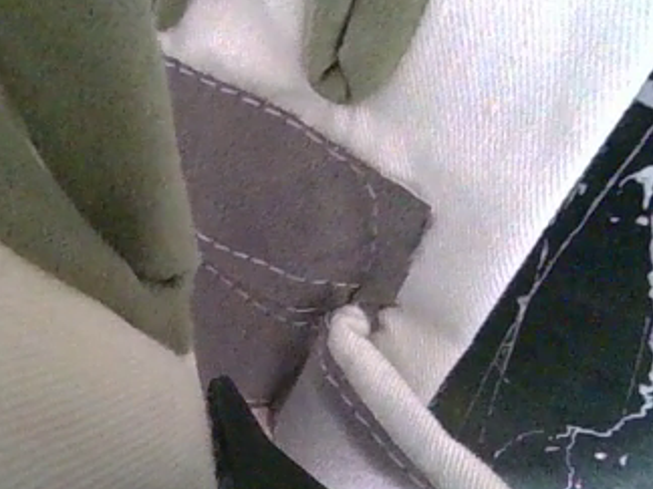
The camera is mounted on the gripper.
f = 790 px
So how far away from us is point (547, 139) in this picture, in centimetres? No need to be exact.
11
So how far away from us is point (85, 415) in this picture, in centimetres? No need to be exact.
7
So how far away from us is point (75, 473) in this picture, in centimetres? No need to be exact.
7
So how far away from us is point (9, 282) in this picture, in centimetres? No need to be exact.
6
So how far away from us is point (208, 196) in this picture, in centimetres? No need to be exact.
16
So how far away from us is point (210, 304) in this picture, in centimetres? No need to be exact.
17
